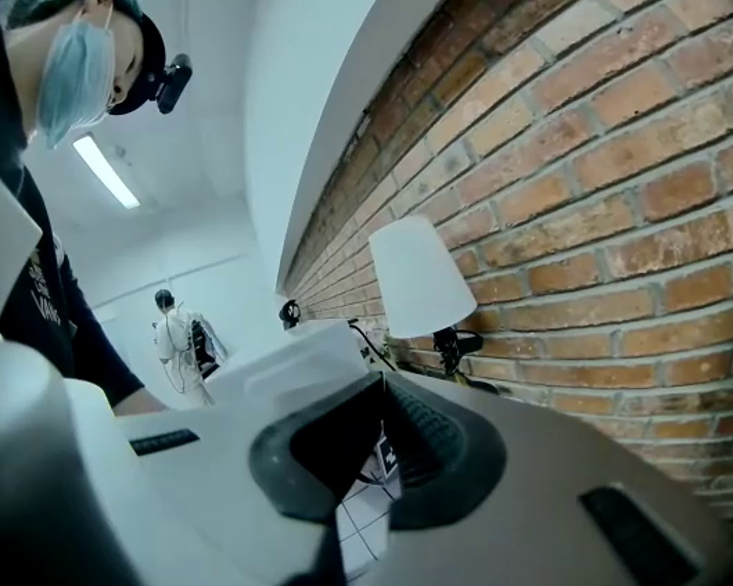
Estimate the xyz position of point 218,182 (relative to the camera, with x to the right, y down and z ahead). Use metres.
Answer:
(-2.058, -1.456, 2.312)

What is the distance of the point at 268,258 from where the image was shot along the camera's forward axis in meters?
2.188

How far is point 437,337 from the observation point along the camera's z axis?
36.3 centimetres

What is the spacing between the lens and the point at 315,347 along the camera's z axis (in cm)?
40.4

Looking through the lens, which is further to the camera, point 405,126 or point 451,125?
point 405,126

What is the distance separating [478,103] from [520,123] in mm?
77

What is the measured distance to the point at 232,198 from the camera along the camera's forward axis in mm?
2837

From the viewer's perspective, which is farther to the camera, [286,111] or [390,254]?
[286,111]

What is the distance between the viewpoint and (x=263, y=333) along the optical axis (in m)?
2.947

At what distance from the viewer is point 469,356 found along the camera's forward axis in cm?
44.0

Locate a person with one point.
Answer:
(180, 330)

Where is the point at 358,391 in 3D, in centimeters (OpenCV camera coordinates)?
(-0.4, 4.5, 9.3)

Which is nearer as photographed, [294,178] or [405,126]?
[405,126]

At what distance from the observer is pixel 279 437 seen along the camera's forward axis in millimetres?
60

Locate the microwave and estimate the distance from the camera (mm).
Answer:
(302, 353), 394 mm

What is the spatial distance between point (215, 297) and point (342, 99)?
3193 mm

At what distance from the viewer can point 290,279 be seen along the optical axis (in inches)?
86.34

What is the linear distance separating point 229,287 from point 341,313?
8.228 ft

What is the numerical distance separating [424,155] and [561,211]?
0.866ft
